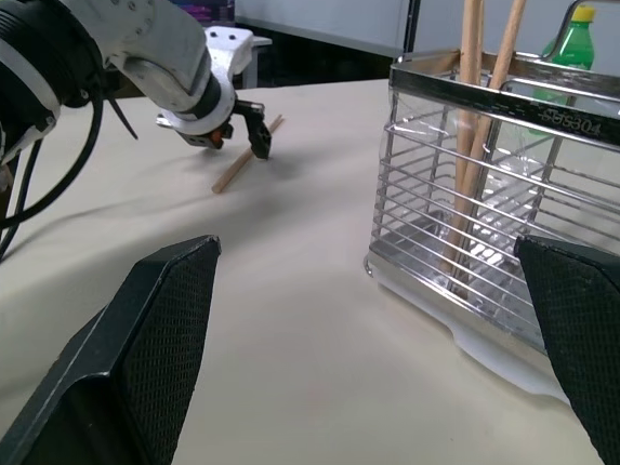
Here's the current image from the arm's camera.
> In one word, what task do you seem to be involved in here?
Tidying
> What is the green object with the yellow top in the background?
It is a bottle.
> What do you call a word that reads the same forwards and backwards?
A word that reads the same in both directions is called a palindrome.
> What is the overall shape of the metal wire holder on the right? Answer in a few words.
An open-topped rectangular box
> distance camera the loose chopstick at (246, 156)
48.3 centimetres
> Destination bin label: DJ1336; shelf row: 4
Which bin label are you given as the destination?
The destination bin label is DJ1336.
